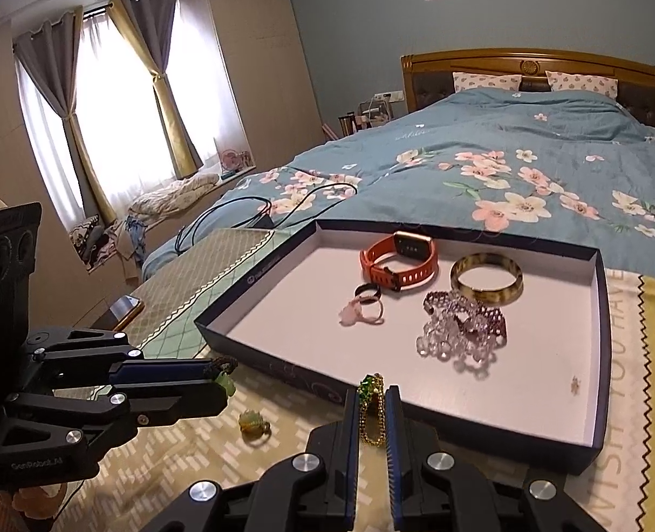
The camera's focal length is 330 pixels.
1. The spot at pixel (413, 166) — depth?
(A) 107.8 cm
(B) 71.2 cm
B
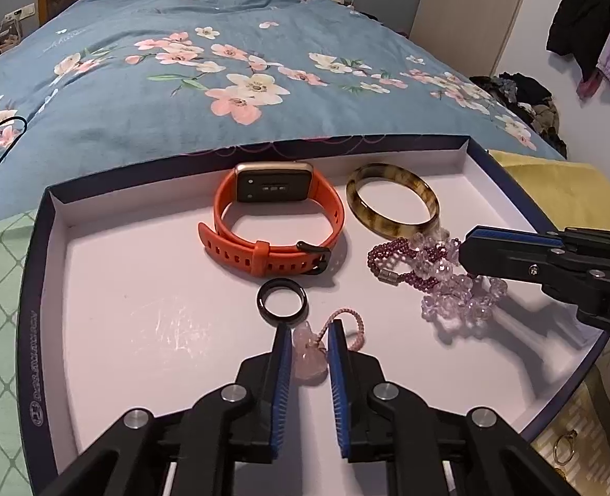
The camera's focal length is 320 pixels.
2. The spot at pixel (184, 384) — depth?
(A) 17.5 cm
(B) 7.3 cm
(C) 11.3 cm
C
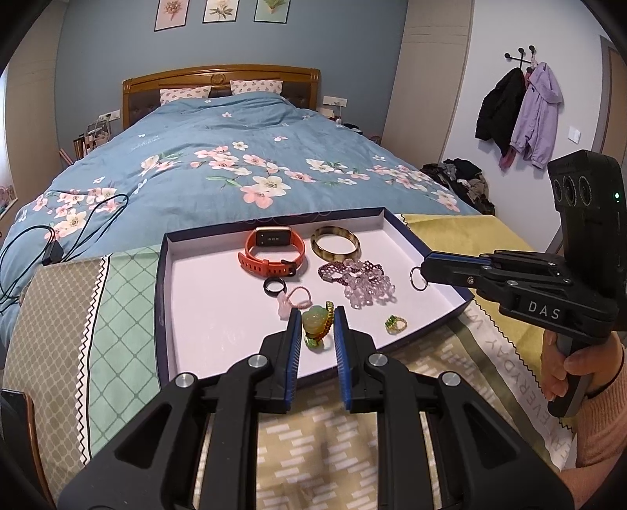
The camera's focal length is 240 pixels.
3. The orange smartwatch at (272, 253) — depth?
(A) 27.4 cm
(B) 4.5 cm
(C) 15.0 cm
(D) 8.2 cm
A
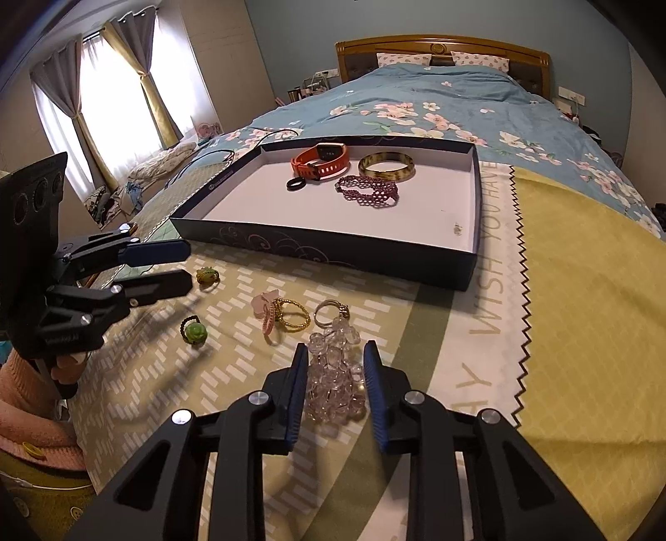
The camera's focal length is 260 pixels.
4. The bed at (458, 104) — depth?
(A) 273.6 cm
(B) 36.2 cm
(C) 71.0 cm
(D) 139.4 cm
C
